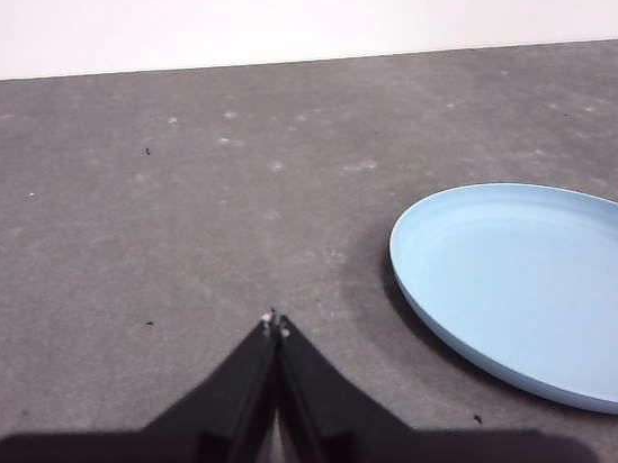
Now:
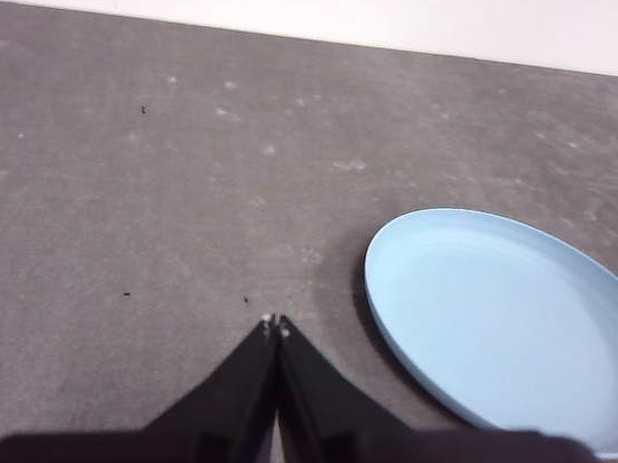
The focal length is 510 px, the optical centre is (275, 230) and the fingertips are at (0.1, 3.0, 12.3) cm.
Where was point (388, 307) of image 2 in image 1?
[422, 291]
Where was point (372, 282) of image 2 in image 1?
[401, 271]
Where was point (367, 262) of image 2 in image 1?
[392, 252]
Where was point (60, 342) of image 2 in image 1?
[87, 380]
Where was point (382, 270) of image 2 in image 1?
[409, 257]
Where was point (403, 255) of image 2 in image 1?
[430, 240]
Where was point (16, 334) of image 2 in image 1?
[42, 379]
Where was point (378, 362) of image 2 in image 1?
[424, 350]
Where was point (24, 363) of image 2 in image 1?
[52, 406]
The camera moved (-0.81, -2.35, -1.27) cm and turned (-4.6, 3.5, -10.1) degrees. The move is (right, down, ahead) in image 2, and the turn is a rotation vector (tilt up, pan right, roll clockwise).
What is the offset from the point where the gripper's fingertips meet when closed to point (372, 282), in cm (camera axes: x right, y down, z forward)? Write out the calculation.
Match in image 1: (401, 271)
Lens distortion: small
Without the rotation = (401, 271) rotated by (4.6, -3.5, 10.1) degrees = (363, 248)
Shift in y = 248 - 282 = -34 px
Pixels from centre = 248 - 230 = 18 px
Depth = (focal length * move down - pixels from centre * move ahead) / shift = (510 * (-2.35) - 18 * (-1.27)) / (-34) = (-1198.5 - (-22.86)) / (-34) = -1175.64 / (-34) = 34.6 cm
Right of the camera = (x - centre x) * depth / focal length = (372 - 275) * 34.6 / 510 = 6.6 cm
Down from the camera = (y - centre y) * depth / focal length = (282 - 230) * 34.6 / 510 = 3.5 cm
From the fingertips = (right, down, depth) - fingertips = (6.6, 3.5, 34.6) - (0.1, 3.0, 12.3) = (6.5, 0.5, 22.3) cm
Would closing now pinch that exact spot? no
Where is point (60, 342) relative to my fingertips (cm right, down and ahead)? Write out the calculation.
Match in image 1: (87, 380)
Lens distortion: small
Without the rotation = (87, 380) rotated by (4.6, -3.5, 10.1) degrees = (34, 302)
Shift in y = 302 - 342 = -40 px
Pixels from centre = 302 - 230 = 72 px
Depth = (focal length * move down - pixels from centre * move ahead) / shift = (510 * (-2.35) - 72 * (-1.27)) / (-40) = (-1198.5 - (-91.44)) / (-40) = -1107.06 / (-40) = 27.7 cm
Right of the camera = (x - centre x) * depth / focal length = (60 - 275) * 27.7 / 510 = -11.7 cm
Down from the camera = (y - centre y) * depth / focal length = (342 - 230) * 27.7 / 510 = 6.1 cm
From the fingertips = (right, down, depth) - fingertips = (-11.7, 6.1, 27.7) - (0.1, 3.0, 12.3) = (-11.8, 3.1, 15.4) cm
Would closing now pinch that exact spot? no
